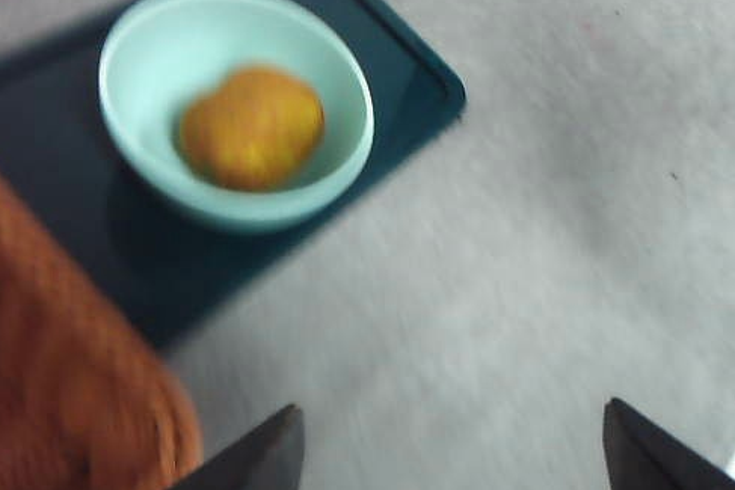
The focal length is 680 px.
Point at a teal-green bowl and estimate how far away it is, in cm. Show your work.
Position in the image: (178, 41)
Edges: (137, 4), (333, 200)
Span in the image = √((333 − 137)² + (200 − 4)²) = 277 px
Real span ≈ 12.8 cm
Distance = focal length × real span / span in the image = 680 × 12.8 / 277 = 31.4 cm
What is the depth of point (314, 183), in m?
0.351
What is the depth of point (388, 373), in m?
0.350
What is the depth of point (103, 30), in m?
0.372
